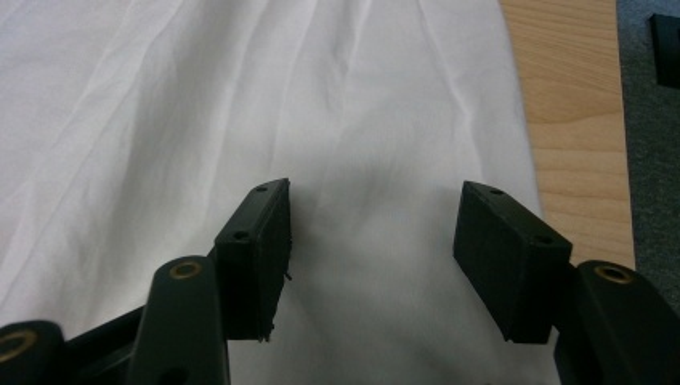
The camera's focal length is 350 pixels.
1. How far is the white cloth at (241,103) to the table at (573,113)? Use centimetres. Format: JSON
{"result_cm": 13.3}
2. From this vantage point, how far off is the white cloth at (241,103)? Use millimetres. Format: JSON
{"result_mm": 142}
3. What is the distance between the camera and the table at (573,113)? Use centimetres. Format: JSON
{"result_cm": 13.8}
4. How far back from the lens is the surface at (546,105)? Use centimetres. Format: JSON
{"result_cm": 14.0}
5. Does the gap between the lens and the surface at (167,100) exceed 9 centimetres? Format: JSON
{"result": true}
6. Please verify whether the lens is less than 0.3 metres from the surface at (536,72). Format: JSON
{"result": true}
